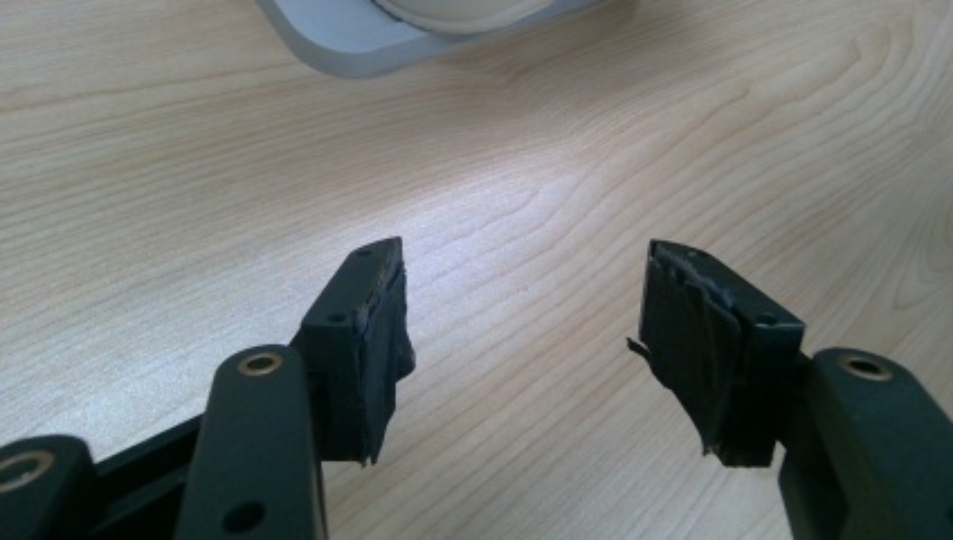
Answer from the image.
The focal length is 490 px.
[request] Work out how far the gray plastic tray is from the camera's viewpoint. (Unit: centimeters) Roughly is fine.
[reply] 17 centimeters
